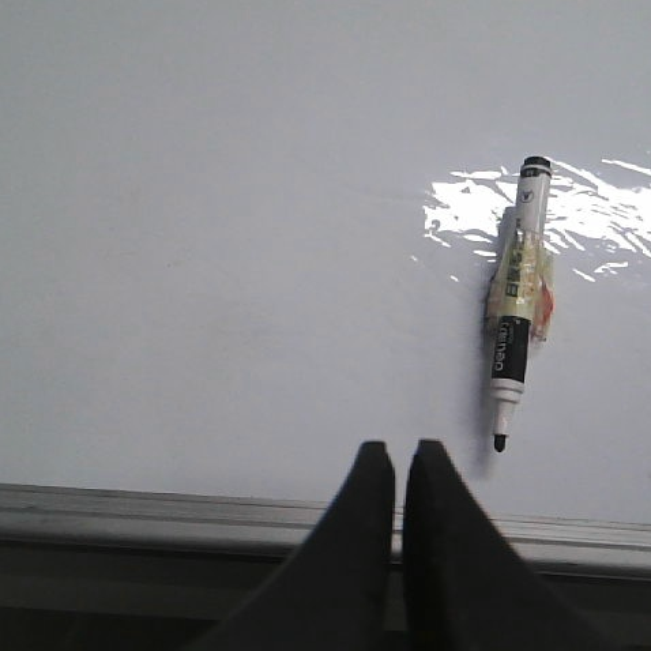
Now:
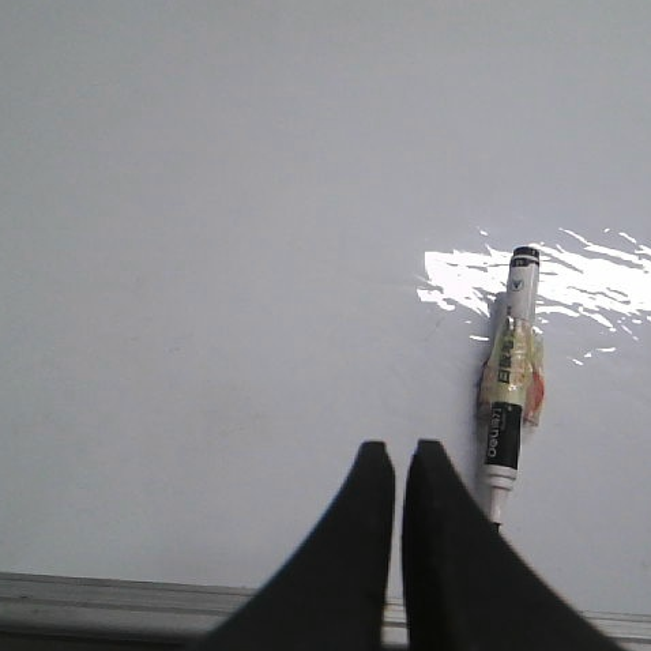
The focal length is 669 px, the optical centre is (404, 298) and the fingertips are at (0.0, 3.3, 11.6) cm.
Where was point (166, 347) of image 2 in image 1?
[164, 262]
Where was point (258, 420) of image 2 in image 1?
[262, 335]
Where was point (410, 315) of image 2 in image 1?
[415, 230]
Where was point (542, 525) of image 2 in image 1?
[549, 437]
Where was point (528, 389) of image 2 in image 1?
[537, 304]
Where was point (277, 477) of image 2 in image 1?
[283, 391]
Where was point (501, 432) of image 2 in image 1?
[509, 345]
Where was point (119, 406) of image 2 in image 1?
[118, 321]
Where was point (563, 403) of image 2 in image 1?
[572, 318]
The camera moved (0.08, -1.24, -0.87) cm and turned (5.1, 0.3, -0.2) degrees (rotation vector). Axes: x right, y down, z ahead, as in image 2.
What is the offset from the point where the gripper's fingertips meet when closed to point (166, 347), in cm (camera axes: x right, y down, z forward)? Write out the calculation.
Match in image 1: (164, 262)
Lens distortion: small
Without the rotation = (164, 262) rotated by (-5.1, -0.3, 0.2) degrees = (160, 321)
Parallax in y = 321 − 347 = -26 px
Pixels from centre = 321 − 298 = 23 px
Depth = (focal length × move down − pixels from centre × move ahead) / parallax = (669 × (-1.24) − 23 × (-0.87)) / (-26) = (-829.56 − (-20.01)) / (-26) = -809.55 / (-26) = 31.1 cm
Right of the camera = (x − centre x) × depth / focal length = (166 − 404) × 31.1 / 669 = -11.1 cm
Down from the camera = (y − centre y) × depth / focal length = (347 − 298) × 31.1 / 669 = 2.3 cm
From the fingertips = (right, down, depth) − fingertips = (-11.1, 2.3, 31.1) − (0.0, 3.3, 11.6) = (-11.1, -1.0, 19.5) cm
Would closing now pinch that exact spot? no
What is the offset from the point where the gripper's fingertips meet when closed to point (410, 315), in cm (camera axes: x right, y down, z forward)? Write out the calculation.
Match in image 1: (415, 230)
Lens distortion: small
Without the rotation = (415, 230) rotated by (-5.1, -0.3, 0.2) degrees = (412, 290)
Parallax in y = 290 − 315 = -25 px
Pixels from centre = 290 − 298 = -8 px
Depth = (focal length × move down − pixels from centre × move ahead) / parallax = (669 × (-1.24) − (-8) × (-0.87)) / (-25) = (-829.56 − 6.96) / (-25) = -836.52 / (-25) = 33.5 cm
Right of the camera = (x − centre x) × depth / focal length = (410 − 404) × 33.5 / 669 = 0.3 cm
Down from the camera = (y − centre y) × depth / focal length = (315 − 298) × 33.5 / 669 = 0.9 cm
From the fingertips = (right, down, depth) − fingertips = (0.3, 0.9, 33.5) − (0.0, 3.3, 11.6) = (0.3, -2.4, 21.9) cm
Would closing now pinch that exact spot? no
